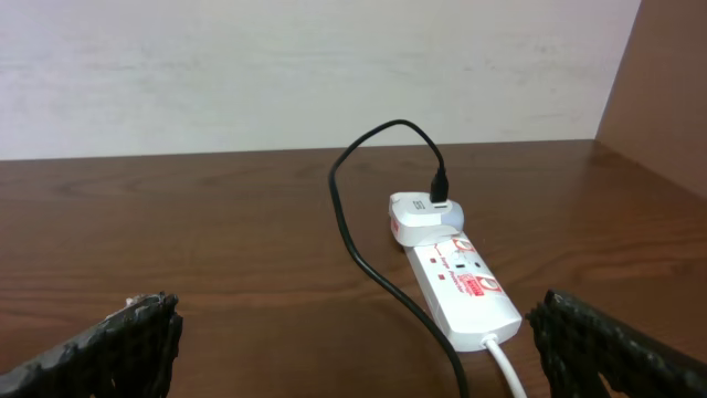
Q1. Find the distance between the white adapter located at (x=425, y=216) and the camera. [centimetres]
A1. ~34.5 cm.

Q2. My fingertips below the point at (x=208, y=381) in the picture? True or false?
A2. False.

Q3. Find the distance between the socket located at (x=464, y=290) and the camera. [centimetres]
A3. ~29.5 cm.

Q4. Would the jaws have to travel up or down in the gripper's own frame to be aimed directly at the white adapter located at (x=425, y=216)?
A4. Down.

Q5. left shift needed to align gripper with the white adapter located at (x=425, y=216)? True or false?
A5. False.

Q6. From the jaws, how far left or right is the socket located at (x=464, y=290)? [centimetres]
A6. Right 9.3 cm.

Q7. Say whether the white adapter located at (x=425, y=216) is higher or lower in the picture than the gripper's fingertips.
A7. Higher.

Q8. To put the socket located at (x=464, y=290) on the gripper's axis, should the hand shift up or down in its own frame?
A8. Down.

